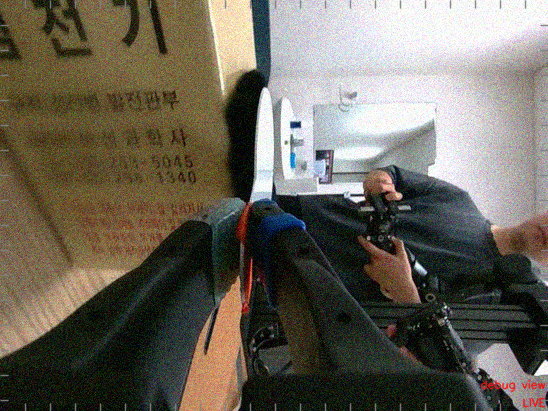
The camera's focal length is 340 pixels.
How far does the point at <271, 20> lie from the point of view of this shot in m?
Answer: 1.82 m
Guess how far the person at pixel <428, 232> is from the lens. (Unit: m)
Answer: 0.93 m
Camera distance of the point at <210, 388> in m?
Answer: 0.46 m
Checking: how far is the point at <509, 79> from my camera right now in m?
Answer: 2.30 m
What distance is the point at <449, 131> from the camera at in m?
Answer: 2.36 m
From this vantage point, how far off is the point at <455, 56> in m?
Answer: 2.14 m
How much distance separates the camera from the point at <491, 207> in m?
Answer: 2.30 m
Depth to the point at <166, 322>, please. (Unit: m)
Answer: 0.07 m
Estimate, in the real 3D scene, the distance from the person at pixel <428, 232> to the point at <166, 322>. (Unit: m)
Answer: 0.96 m
